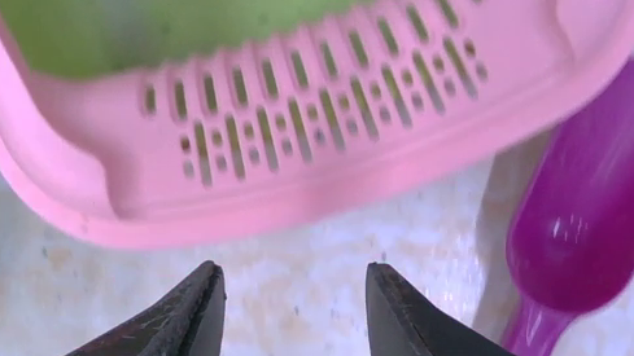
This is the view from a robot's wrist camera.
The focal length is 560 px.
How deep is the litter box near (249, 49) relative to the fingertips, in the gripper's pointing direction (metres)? About 0.108 meters along the axis.
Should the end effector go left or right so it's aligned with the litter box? left
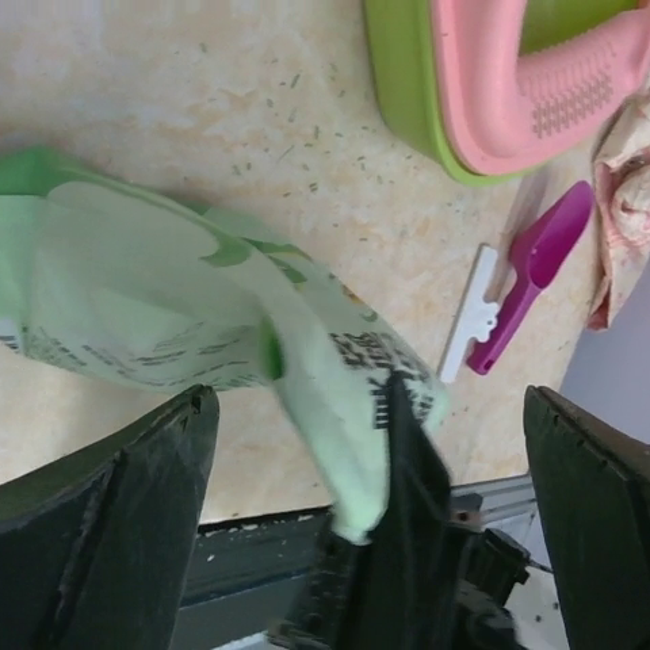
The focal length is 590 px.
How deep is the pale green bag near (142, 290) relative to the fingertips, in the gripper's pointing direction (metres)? About 0.074 meters along the axis.
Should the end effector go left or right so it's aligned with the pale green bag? left
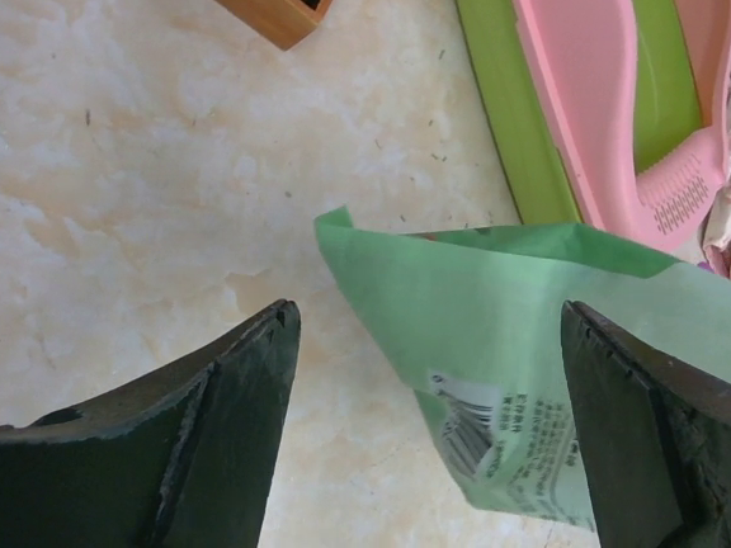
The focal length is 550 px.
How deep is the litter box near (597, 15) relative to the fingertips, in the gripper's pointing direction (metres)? About 0.291 meters along the axis.
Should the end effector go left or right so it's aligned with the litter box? right
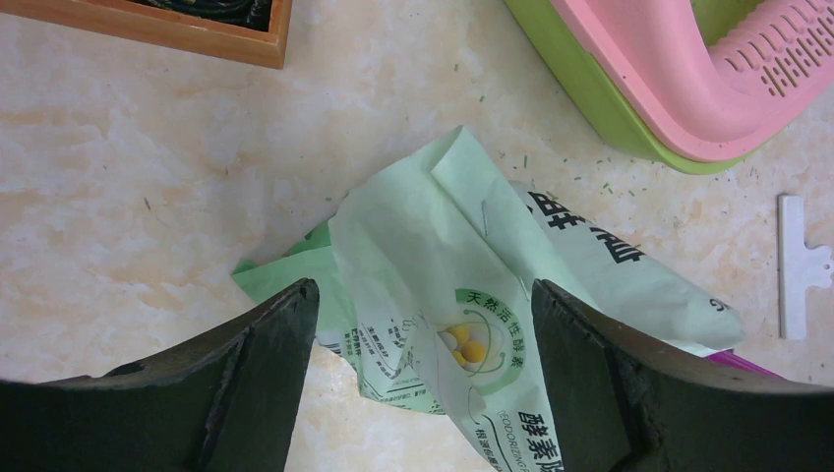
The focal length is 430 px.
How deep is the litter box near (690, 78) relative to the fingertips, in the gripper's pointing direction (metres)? About 0.160 meters along the axis.
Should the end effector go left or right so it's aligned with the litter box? right
